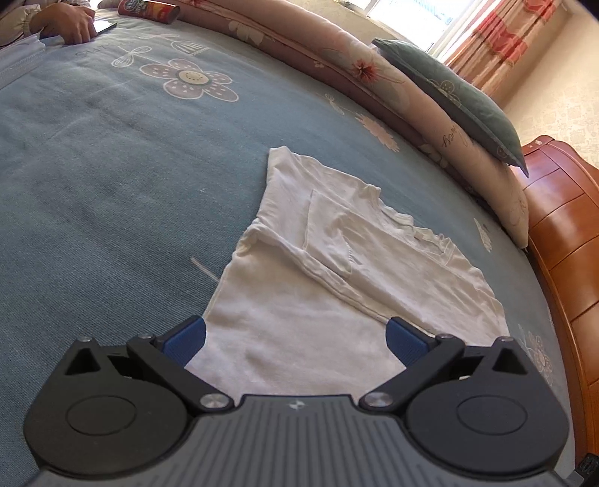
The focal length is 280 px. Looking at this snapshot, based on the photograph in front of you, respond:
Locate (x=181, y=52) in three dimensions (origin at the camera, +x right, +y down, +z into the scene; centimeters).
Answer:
(-23.2, -40.6, 42.1)

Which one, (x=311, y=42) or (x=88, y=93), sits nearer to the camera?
(x=88, y=93)

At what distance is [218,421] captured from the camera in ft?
0.173

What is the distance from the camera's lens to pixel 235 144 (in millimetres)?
306

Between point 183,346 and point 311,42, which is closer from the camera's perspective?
point 183,346

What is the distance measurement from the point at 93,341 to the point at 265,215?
183 mm

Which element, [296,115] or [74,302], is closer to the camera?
[74,302]

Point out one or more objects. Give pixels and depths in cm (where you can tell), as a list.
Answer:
- white T-shirt (299, 326): 20.7 cm
- green pillow (456, 97): 73.5 cm
- rolled floral quilt (374, 78): 68.0 cm
- snack can (149, 9)
- wooden headboard (562, 244)
- blue bedspread (112, 187): 19.1 cm

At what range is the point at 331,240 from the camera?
277 mm

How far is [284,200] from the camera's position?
26.7cm

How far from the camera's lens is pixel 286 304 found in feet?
0.695

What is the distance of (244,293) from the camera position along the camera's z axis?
0.644 ft

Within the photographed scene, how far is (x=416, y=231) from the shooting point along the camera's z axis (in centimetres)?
40.0

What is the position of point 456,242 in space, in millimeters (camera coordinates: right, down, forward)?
(311, -20, 479)

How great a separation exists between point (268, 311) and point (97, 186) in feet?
0.572

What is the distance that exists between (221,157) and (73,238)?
0.175 m

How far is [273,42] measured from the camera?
0.679 m

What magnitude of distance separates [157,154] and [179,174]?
35 mm
